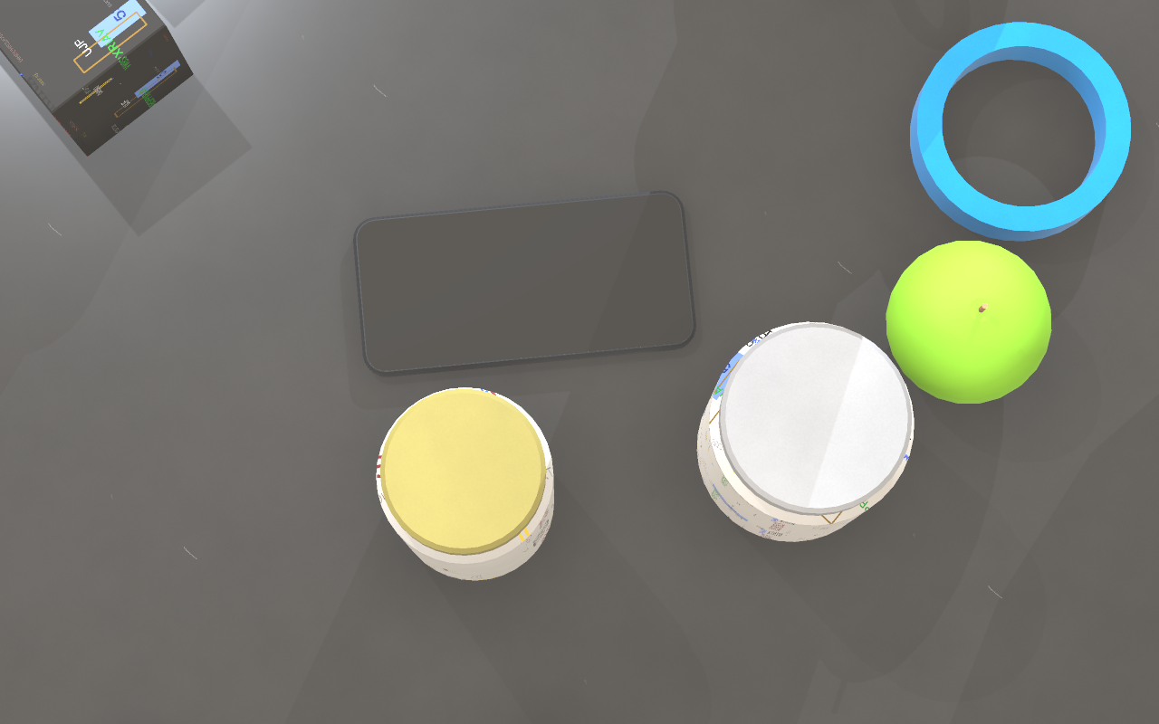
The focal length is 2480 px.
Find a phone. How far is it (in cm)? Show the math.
Location: (523, 283)
Edges: (358, 299), (690, 267)
Apparent size = sqrt((690 - 358)^2 + (299 - 267)^2) = 334 px
Real size ≈ 15.4 cm
Depth = focal length * real size / apparent size = 2480 * 15.4 / 334 = 114.3 cm
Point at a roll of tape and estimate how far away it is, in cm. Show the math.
Location: (1059, 60)
Edges: (941, 209), (1098, 52)
Apparent size = sqrt((1098 - 941)^2 + (209 - 52)^2) = 222 px
Real size ≈ 10.3 cm
Depth = focal length * real size / apparent size = 2480 * 10.3 / 222 = 115.1 cm
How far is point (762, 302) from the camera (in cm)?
115.6
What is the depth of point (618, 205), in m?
1.15
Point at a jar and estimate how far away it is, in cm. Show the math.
Location: (804, 432)
Edges: (741, 349), (863, 511)
Apparent size = sqrt((863 - 741)^2 + (511 - 349)^2) = 203 px
Real size ≈ 8.5 cm
Depth = focal length * real size / apparent size = 2480 * 8.5 / 203 = 103.8 cm
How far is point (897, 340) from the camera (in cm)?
110.9
